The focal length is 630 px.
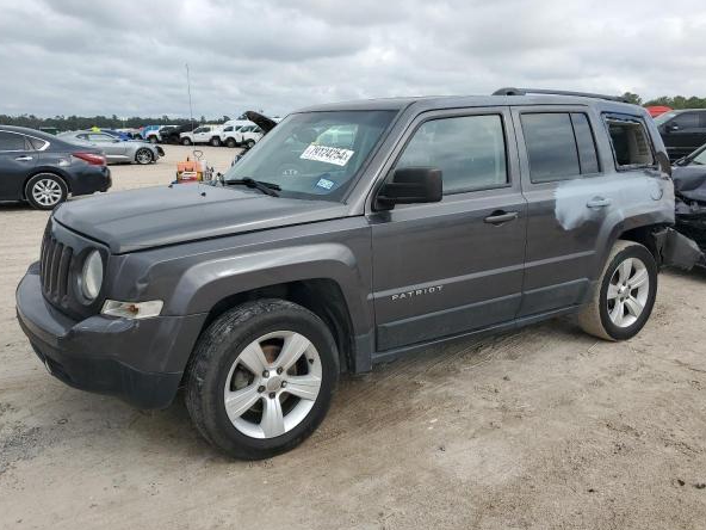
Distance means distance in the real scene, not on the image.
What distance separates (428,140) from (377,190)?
1.72 ft

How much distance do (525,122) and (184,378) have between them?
8.67 ft

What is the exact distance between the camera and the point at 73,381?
295 cm

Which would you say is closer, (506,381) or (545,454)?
(545,454)

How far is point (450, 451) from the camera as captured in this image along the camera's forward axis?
327 centimetres

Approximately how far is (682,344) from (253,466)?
3.45 metres

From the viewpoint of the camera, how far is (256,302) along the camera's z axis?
10.1 feet

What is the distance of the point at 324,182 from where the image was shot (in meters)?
3.54

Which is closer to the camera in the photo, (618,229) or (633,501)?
(633,501)

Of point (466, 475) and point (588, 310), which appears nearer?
point (466, 475)

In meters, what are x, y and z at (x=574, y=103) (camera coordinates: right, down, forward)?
(1.56, -1.14, 4.44)

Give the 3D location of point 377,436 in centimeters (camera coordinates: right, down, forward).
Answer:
(13, 93, 343)

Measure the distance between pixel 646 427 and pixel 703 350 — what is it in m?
1.53

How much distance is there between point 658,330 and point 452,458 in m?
2.81

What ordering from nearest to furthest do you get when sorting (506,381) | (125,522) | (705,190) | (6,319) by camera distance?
(125,522) → (506,381) → (6,319) → (705,190)

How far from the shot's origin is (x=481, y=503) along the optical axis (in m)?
2.84

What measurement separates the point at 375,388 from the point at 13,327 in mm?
2980

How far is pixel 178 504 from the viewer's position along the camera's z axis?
2.84m

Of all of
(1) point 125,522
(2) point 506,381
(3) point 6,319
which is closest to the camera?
(1) point 125,522

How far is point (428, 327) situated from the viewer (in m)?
3.67

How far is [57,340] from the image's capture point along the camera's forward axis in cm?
291

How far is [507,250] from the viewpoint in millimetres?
3897

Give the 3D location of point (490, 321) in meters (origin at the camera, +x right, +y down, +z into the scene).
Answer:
(0.87, 0.36, 3.98)
